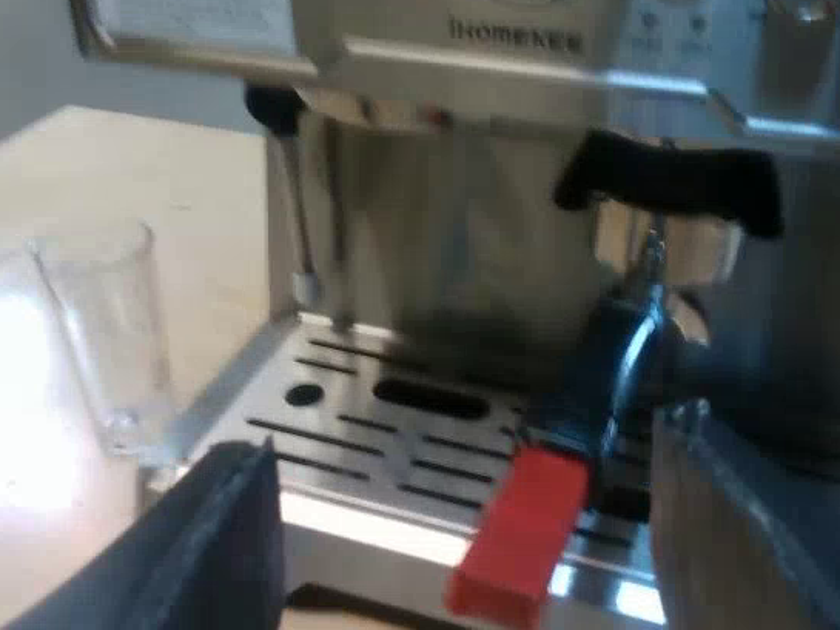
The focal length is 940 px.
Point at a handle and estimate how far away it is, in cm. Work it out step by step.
Position in the image: (726, 184)
Opposite edges: (567, 167), (779, 197)
Apparent span = sqrt((779 - 567)^2 + (197 - 167)^2) = 214 px
True span ≈ 7.2 cm
Distance = focal length * true span / apparent span = 940 * 7.2 / 214 = 31.6 cm
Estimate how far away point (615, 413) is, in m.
0.274
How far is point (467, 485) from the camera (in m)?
0.390
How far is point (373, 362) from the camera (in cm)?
46.0
